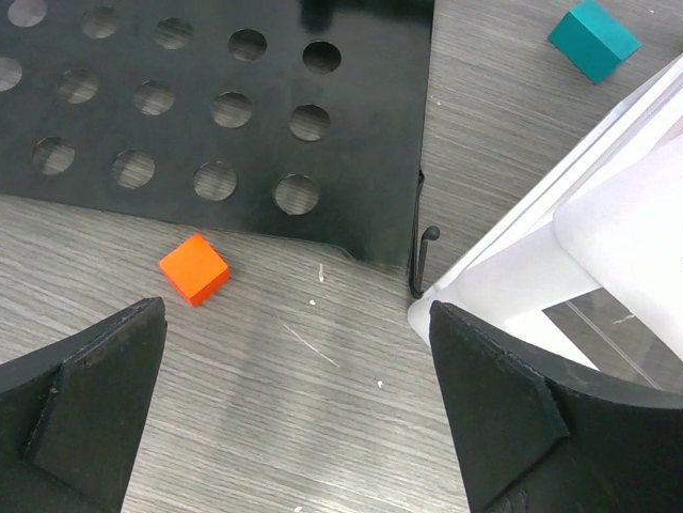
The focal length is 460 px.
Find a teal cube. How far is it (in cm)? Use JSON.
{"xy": [591, 37], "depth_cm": 30.8}
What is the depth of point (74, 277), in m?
0.239
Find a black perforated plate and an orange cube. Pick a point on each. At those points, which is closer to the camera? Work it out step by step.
Black perforated plate: pixel (76, 104), depth ≈ 26.6 cm
Orange cube: pixel (195, 267), depth ≈ 22.4 cm
Comparison: 22.4 < 26.6
Answer: orange cube
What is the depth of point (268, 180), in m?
0.263
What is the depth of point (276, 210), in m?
0.258
